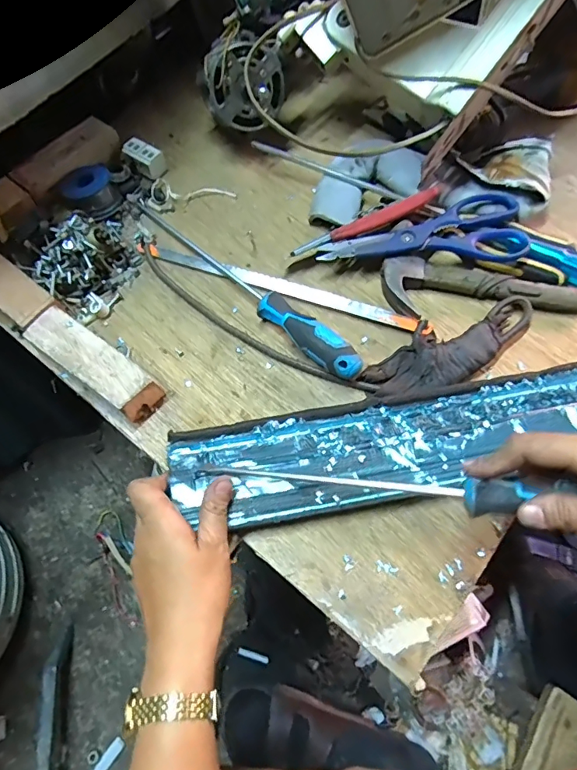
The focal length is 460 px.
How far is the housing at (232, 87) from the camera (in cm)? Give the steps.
Opposite edges: (242, 28), (242, 133)
Real span across the line of sight ≈ 10.9 cm
Apparent span = 133 - 28 = 105 px
Distance = focal length * real span / apparent span = 460 * 10.9 / 105 = 47.8 cm
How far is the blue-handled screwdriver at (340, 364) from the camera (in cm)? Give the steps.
Opposite edges: (140, 201), (357, 376)
Real span across the line of sight ≈ 27.1 cm
Apparent span = sqrt((357 - 140)^2 + (376 - 201)^2) = 279 px
Distance = focal length * real span / apparent span = 460 * 27.1 / 279 = 44.7 cm
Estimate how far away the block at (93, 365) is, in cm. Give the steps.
Opposite edges: (36, 318), (156, 409)
Real span across the line of sight ≈ 13.4 cm
Apparent span = sqrt((156 - 36)^2 + (409 - 318)^2) = 151 px
Distance = focal length * real span / apparent span = 460 * 13.4 / 151 = 40.8 cm
